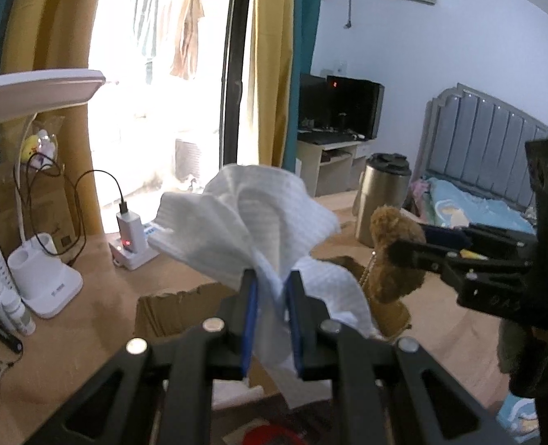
The straight-line distance between the spot at (370, 185) and the white ribbed cloth @ (247, 221) is thirty-five centimetres.
The actual distance between the spot at (212, 192) and the spot at (345, 170) is close to one hundred seventy centimetres.
In this image, the depth of the white ribbed cloth @ (247, 221) is roughly eleven centimetres.
Looking through the camera, the spot at (345, 170) is about one hundred seventy centimetres away.
The vector from the spot at (468, 266) to the spot at (193, 254) has a length of sixteen centimetres.
From where the picture was taken, the spot at (193, 254) is about twelve centimetres away.
